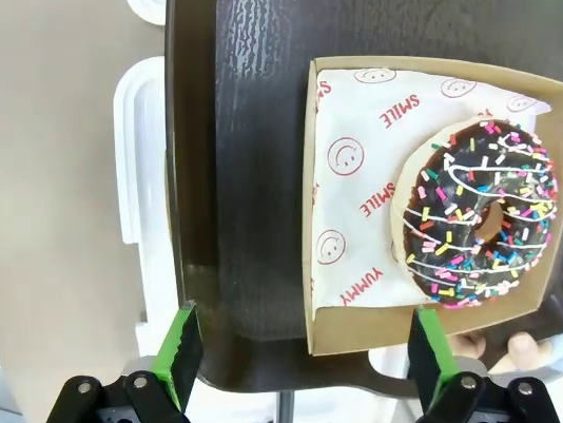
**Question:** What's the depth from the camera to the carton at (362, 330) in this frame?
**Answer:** 16.4 cm

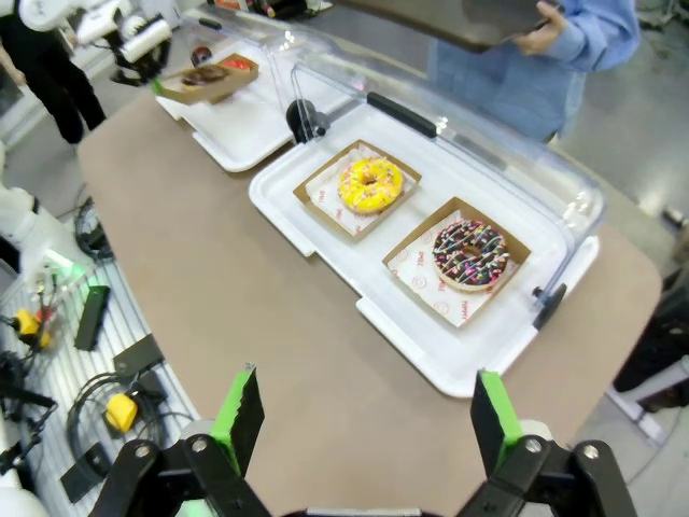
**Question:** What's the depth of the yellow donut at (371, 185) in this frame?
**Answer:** 53.7 cm

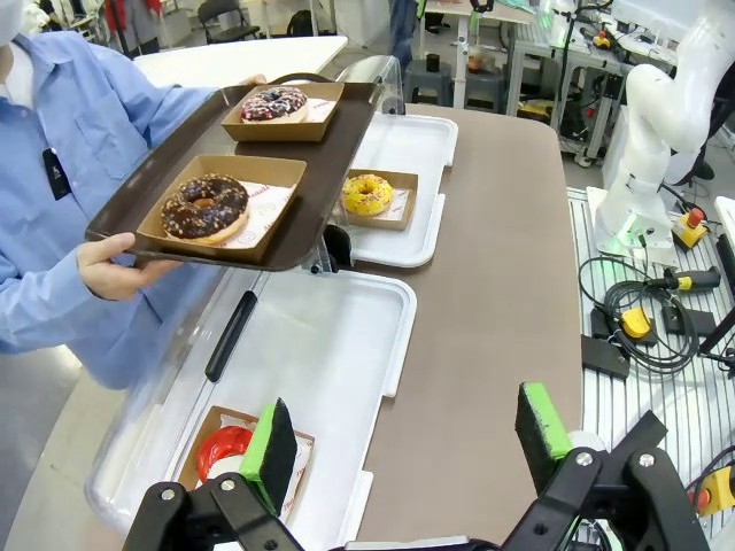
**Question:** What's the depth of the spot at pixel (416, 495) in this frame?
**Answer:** 44.1 cm

